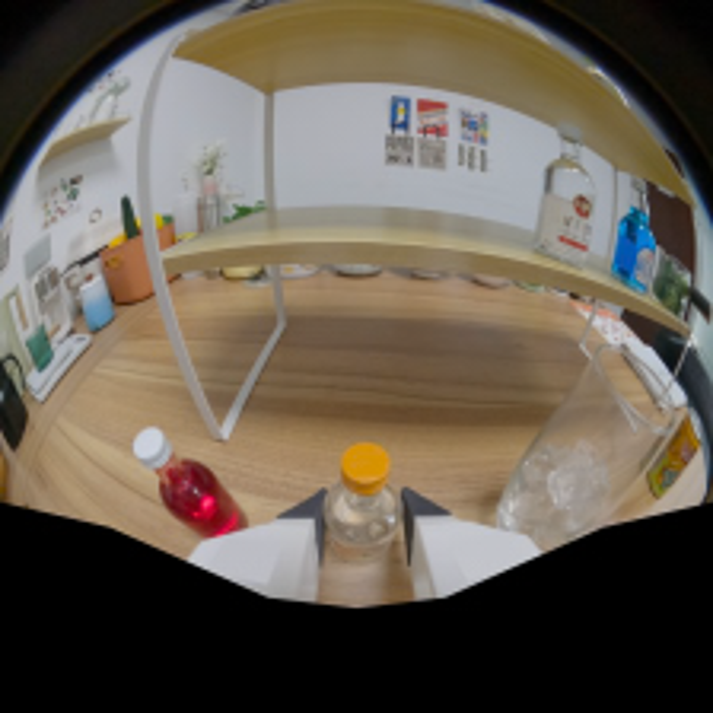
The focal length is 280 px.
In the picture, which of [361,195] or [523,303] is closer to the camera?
[523,303]

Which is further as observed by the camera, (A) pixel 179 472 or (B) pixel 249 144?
(B) pixel 249 144

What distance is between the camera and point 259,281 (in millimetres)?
521

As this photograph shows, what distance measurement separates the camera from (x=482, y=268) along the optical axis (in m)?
0.114

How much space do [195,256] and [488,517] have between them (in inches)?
9.68

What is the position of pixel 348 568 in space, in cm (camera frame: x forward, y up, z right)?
(13.5, -12.9, -0.5)

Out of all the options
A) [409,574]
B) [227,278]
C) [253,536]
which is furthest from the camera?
[227,278]

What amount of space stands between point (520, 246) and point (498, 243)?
0.071 feet

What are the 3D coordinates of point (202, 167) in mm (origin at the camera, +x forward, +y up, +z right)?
(926, 920, -741)

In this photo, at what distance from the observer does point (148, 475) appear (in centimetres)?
17.1

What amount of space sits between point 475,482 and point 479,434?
0.051 metres

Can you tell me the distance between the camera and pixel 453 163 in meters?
1.431

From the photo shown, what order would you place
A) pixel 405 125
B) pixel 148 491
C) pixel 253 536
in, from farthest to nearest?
pixel 405 125 → pixel 148 491 → pixel 253 536

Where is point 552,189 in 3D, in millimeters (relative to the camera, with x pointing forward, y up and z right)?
(104, 97, 112)

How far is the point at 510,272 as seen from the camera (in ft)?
0.371

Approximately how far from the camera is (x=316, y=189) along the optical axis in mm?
1615

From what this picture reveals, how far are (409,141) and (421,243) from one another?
74.32 inches

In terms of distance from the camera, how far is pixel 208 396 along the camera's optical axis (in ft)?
0.842

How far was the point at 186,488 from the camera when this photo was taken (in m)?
0.106

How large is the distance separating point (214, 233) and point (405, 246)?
0.438 feet

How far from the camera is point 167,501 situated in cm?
10.3

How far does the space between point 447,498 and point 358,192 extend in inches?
74.18
